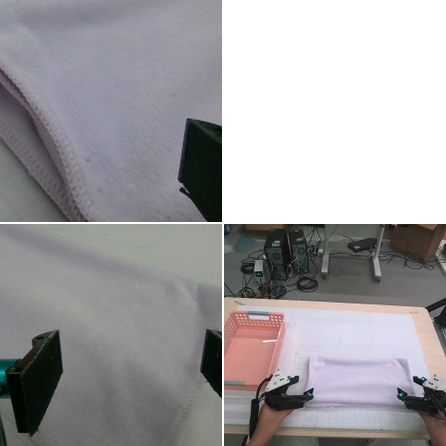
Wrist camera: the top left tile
Range to the spot at pixel <133, 16> in centimeters? Digits only. Answer: 26.1
At what distance from the camera does the spot at pixel <68, 39> appear in centimeters? Digits only. Answer: 20.1
Give the depth of the towel at <146, 96> relative to the camera. In centimeters, please. Digits only. Answer: 19.6
